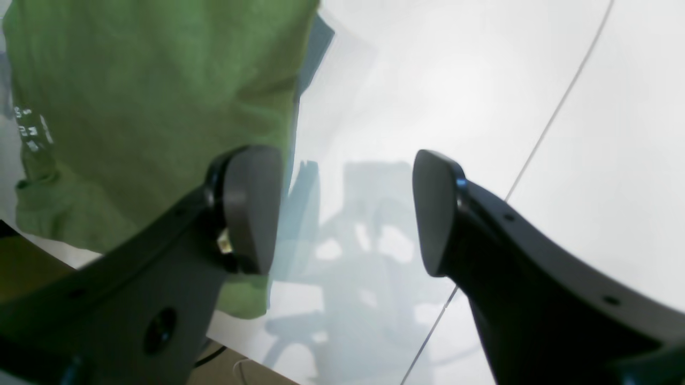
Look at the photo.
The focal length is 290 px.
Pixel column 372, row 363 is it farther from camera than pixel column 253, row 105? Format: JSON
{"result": true}
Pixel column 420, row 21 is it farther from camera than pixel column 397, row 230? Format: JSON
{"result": false}
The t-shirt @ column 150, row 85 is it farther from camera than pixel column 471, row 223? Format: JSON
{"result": true}
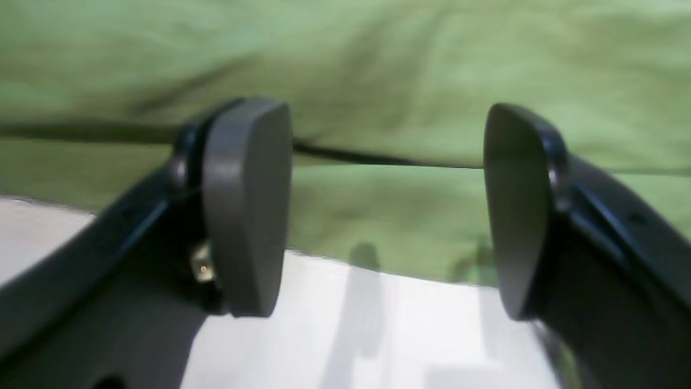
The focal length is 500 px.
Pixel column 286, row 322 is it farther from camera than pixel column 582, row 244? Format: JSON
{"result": true}
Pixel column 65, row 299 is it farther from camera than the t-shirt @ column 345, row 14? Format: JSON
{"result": false}
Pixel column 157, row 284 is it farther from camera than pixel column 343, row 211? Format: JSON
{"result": false}
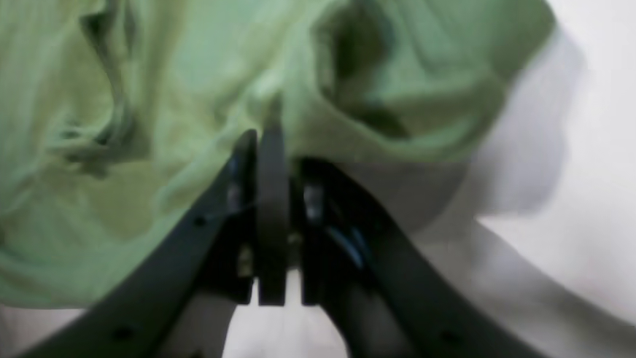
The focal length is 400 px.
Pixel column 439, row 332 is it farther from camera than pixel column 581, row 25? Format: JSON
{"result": false}
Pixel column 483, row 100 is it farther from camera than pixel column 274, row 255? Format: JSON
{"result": true}
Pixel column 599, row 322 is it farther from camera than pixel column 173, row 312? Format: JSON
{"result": true}
